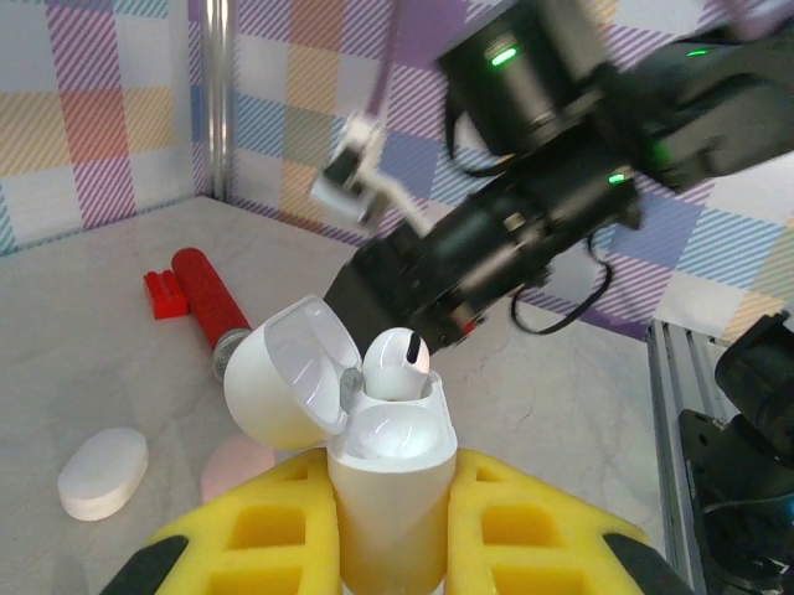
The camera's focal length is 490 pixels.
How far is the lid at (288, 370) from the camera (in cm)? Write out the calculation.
True size ≈ 1.9 cm
Endpoints: (262, 325), (327, 436)
Size in the image = √((327 − 262)² + (436 − 325)²) = 129 px
Distance from the camera = focal length × true size ÷ size in the image = 490 × 1.9 ÷ 129 = 7.2 cm
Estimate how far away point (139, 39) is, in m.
0.650
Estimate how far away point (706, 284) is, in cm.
63.2
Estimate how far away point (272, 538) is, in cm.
6.9
